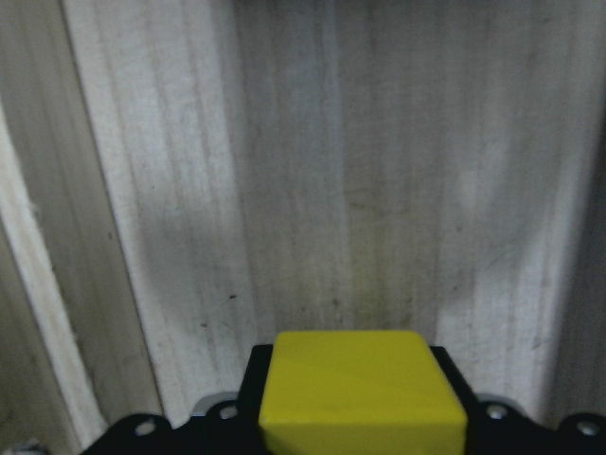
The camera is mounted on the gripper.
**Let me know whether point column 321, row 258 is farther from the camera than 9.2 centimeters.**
Yes

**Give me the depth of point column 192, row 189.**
13.5 centimeters

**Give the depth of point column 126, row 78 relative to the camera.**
12.3 centimeters

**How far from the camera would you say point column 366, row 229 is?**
14.1 centimeters

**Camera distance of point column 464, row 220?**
14.1 centimeters

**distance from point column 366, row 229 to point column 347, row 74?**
4.8 centimeters

